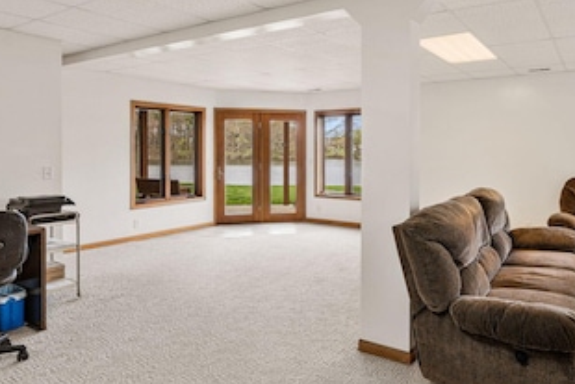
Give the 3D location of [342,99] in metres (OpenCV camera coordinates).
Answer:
(1.10, -1.75, 7.68)

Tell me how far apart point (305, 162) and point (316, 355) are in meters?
5.55

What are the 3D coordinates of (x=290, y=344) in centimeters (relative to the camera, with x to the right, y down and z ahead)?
(8, 105, 318)

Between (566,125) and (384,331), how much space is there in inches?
171

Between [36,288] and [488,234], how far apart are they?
11.7 feet

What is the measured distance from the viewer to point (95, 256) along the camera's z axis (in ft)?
20.1

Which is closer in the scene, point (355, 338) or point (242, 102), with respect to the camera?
point (355, 338)

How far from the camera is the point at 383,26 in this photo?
262 cm

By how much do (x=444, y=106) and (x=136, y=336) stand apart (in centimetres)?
510

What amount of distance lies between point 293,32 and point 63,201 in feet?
8.46

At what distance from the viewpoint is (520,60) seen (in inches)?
176

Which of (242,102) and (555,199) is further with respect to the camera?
(242,102)

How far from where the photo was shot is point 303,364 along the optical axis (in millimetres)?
2871

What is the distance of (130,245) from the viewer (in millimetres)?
6710

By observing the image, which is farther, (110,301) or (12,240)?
(110,301)

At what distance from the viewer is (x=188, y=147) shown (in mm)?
7941

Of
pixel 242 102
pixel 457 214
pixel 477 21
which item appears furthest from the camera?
pixel 242 102

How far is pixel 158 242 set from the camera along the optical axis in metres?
6.93

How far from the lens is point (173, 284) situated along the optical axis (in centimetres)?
479

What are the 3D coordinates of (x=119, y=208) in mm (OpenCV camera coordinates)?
(-2274, 177, 6848)

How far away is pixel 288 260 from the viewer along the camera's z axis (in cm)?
556

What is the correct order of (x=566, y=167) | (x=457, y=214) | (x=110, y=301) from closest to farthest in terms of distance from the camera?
1. (x=457, y=214)
2. (x=110, y=301)
3. (x=566, y=167)

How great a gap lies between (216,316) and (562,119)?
496 centimetres
